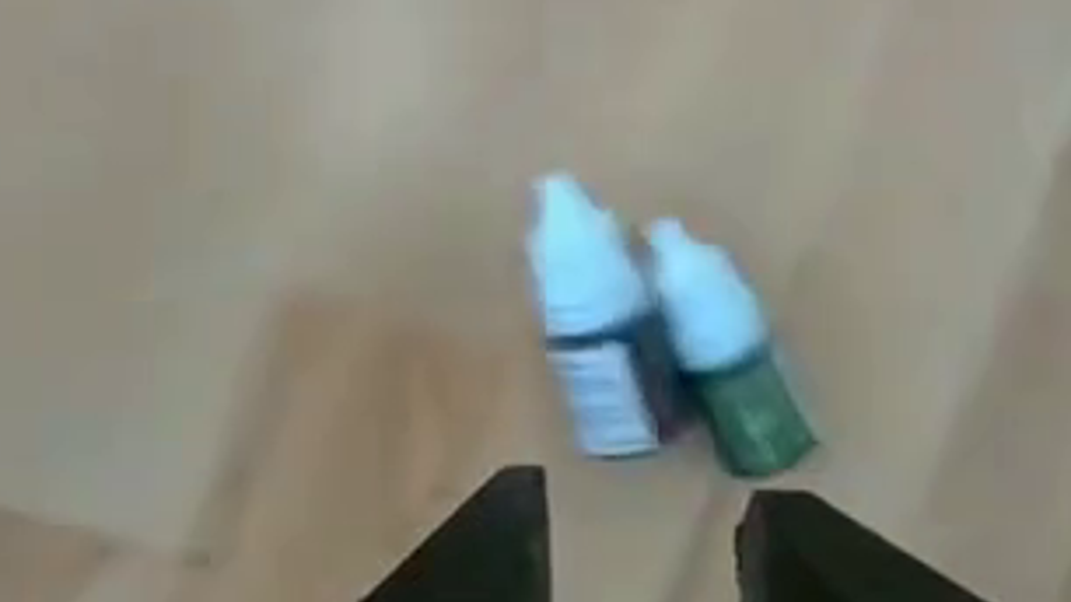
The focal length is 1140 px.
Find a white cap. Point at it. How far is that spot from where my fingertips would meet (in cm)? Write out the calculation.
Where the fingertips would meet: at (660, 524), depth: about 11.0 cm
White cap: at (712, 309), depth: about 18.9 cm
Ahead = object depth - fingertip depth = 18.9 - 11.0 = 7.9 cm
Right of the fingertips: about 1.6 cm
Down from the fingertips: about -2.2 cm
Straight-line distance = sqrt(ahead^2 + right^2 + down^2) = sqrt(7.9^2 + 1.6^2 + (-2.2)^2) = 8.4 cm
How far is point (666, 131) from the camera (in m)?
0.197
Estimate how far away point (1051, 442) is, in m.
0.236
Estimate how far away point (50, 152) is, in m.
0.168
